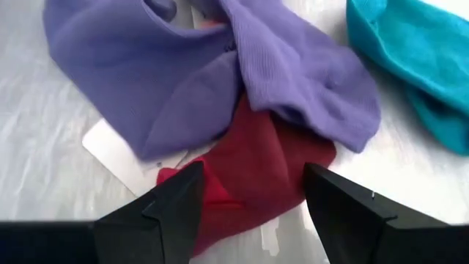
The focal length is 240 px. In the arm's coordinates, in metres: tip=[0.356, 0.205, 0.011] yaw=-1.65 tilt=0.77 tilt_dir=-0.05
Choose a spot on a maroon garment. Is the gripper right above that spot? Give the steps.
Maroon garment: at (253, 172)
Where the gripper would land: (256, 171)
Offset right in the image ≈ -0.002 m
Offset up in the image ≈ -0.001 m
Image right, in the arm's axes = (cos(yaw), sin(yaw)) = (cos(-1.65), sin(-1.65)) = (-0.079, -0.997)
Image up, in the arm's axes = (-sin(yaw), cos(yaw)) = (0.997, -0.079)
Move = offset right × image right + offset up × image up = -0.002 × (-0.079, -0.997) + (-0.001) × (0.997, -0.079) = (-0.001, 0.002) m
New position = tip + move = (0.356, 0.205) + (-0.001, 0.002) = (0.355, 0.207) m
Length of the move = √((-0.001)² + 0.002²) = 0.002 m
Lined up (within 0.02 m)? 0.002 < 0.02, so yes
